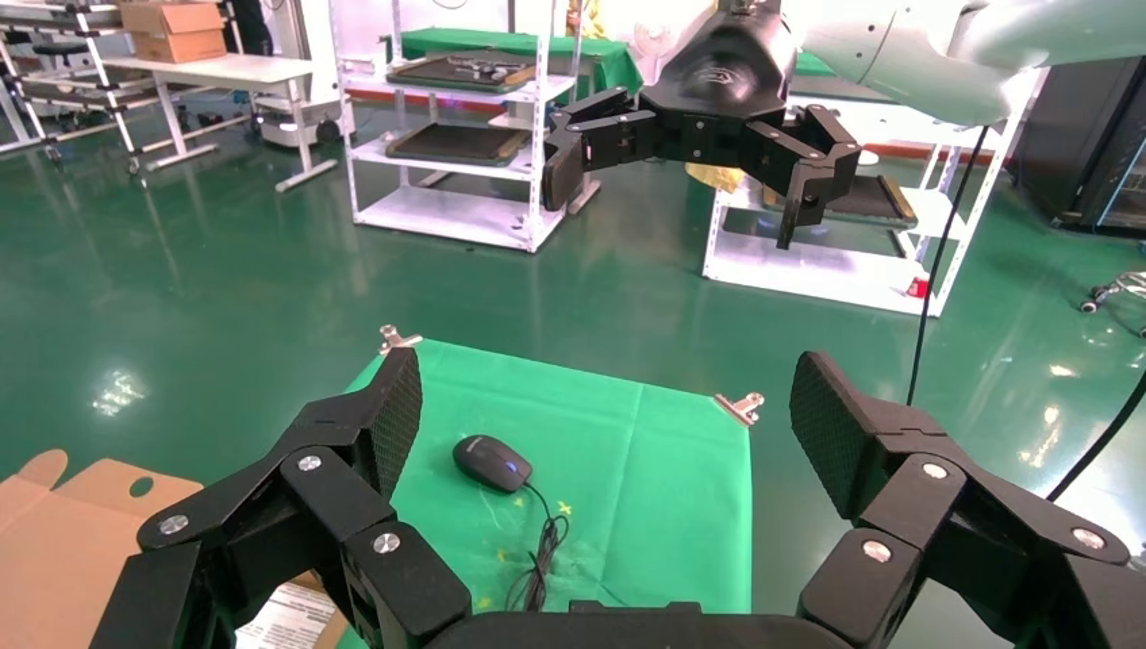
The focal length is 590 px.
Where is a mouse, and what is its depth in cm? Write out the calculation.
Pixel: (487, 460)
Opposite edges: (478, 481), (503, 444)
Size in pixels = √((503 − 478)² + (481 − 444)²) = 45 px
Actual size ≈ 5.5 cm
Distance from the camera = focal length × actual size / size in pixels = 590 × 5.5 / 45 = 72.1 cm
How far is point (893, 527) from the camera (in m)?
0.090
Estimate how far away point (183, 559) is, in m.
0.084
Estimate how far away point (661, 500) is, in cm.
73.9
